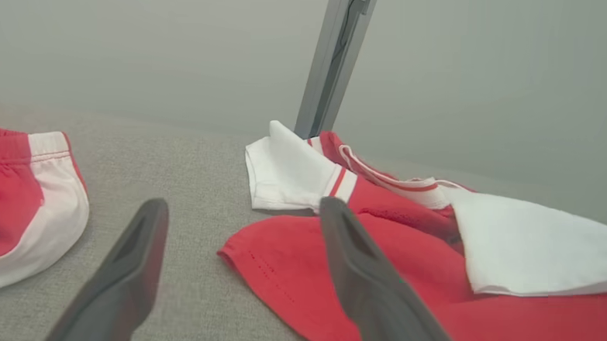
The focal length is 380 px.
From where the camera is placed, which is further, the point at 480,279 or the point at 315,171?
the point at 315,171

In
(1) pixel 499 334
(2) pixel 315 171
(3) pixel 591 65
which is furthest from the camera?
(3) pixel 591 65

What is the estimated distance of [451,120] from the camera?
0.72 meters

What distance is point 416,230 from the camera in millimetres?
254

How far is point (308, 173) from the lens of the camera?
0.29 metres

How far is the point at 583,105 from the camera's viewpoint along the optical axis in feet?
2.39

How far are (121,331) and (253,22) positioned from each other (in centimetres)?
59.2

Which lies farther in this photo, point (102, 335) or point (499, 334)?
point (499, 334)

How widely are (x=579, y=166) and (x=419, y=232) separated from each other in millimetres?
714

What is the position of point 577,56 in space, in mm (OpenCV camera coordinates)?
(452, -189, 681)

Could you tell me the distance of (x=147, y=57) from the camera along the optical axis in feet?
1.98

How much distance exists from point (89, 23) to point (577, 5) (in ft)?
2.51

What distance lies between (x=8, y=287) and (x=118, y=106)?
53.0cm

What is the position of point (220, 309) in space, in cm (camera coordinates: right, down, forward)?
(-4.4, 7.4, 19.6)

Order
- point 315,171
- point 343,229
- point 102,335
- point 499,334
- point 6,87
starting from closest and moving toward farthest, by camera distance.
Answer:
point 102,335 < point 343,229 < point 499,334 < point 315,171 < point 6,87

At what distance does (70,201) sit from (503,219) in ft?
0.89

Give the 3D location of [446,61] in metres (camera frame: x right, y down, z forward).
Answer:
(0.235, -0.181, 0.669)

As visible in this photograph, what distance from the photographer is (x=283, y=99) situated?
26.34 inches

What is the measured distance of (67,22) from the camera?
1.832 feet

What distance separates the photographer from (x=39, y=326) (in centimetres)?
16.0

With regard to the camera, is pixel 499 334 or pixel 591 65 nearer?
pixel 499 334

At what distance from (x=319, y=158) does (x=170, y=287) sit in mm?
150

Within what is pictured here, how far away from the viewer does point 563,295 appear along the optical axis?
0.790 ft
